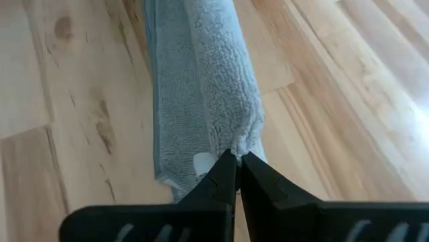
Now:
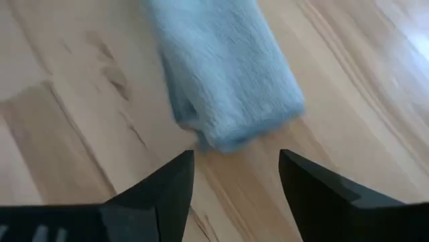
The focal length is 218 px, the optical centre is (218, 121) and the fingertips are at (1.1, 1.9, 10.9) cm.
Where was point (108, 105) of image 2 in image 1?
[93, 157]
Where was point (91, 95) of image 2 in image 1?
[81, 145]
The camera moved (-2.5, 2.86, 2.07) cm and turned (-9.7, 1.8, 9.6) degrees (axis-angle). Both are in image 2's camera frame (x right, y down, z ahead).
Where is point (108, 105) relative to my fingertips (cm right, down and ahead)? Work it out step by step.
Match in image 1: (93, 157)
Lens distortion: small
Corrected for the turn = (93, 157) rotated by (9.7, -1.8, -9.6) degrees = (91, 141)
Shift in y = 141 - 105 = 36 px
Pixels from centre = 141 - 121 = 20 px
Depth = (focal length × move down - pixels from centre × move ahead) / shift = (218 × 2.86 - 20 × 2.07) / 36 = (623.48 - 41.4) / 36 = 582.08 / 36 = 16.2 cm
Right of the camera = (x - centre x) × depth / focal length = (108 - 218) × 16.2 / 218 = -8.2 cm
Down from the camera = (y - centre y) × depth / focal length = (105 - 121) × 16.2 / 218 = -1.2 cm
Offset = (right, down, depth) - fingertips = (-8.2, -1.2, 16.2) - (1.1, 1.9, 10.9) = (-9.3, -3.1, 5.3) cm
Would closing now pinch that exact spot? no
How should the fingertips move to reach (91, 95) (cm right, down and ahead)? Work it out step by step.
Match in image 1: (81, 145)
Lens distortion: small
Corrected for the turn = (81, 145) rotated by (9.7, -1.8, -9.6) degrees = (76, 132)
Shift in y = 132 - 95 = 37 px
Pixels from centre = 132 - 121 = 11 px
Depth = (focal length × move down - pixels from centre × move ahead) / shift = (218 × 2.86 - 11 × 2.07) / 37 = (623.48 - 22.77) / 37 = 600.71 / 37 = 16.2 cm
Right of the camera = (x - centre x) × depth / focal length = (91 - 218) × 16.2 / 218 = -9.4 cm
Down from the camera = (y - centre y) × depth / focal length = (95 - 121) × 16.2 / 218 = -1.9 cm
Offset = (right, down, depth) - fingertips = (-9.4, -1.9, 16.2) - (1.1, 1.9, 10.9) = (-10.5, -3.8, 5.3) cm
Would closing now pinch that exact spot? no
